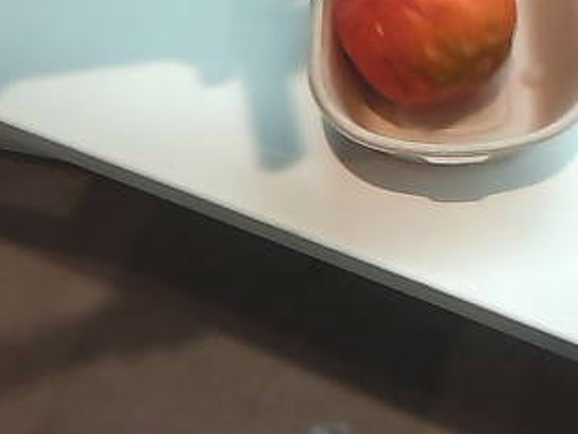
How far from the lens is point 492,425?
1.017 metres

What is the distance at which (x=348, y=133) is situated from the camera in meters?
0.314

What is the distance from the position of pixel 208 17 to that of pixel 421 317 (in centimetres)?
72.7

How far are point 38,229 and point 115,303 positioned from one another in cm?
15.3

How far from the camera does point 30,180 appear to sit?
119.5 cm

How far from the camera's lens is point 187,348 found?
3.578 ft

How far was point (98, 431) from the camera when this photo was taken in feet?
3.529

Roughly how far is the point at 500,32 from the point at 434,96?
34 millimetres

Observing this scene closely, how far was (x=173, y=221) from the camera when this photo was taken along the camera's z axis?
3.755 feet

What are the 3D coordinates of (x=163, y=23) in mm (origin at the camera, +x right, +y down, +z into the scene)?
(-59, -92, 405)

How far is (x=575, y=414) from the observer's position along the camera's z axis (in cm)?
100.5

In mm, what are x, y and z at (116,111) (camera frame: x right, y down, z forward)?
(-77, -48, 391)

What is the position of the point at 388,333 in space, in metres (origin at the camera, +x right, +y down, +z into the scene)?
(0.123, 0.144, 1.065)

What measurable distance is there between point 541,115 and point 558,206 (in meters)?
0.039

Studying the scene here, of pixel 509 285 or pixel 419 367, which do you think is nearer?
pixel 509 285

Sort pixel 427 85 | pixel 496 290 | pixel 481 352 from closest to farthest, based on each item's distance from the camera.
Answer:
1. pixel 427 85
2. pixel 496 290
3. pixel 481 352

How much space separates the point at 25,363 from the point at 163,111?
805 millimetres

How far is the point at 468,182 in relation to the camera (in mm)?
353

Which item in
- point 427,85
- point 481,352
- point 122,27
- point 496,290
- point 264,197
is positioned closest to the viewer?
point 427,85

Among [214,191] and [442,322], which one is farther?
[442,322]

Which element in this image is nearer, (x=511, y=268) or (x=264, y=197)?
(x=511, y=268)

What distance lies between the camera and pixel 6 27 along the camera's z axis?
1.372 feet

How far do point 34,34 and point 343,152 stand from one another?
0.532 feet
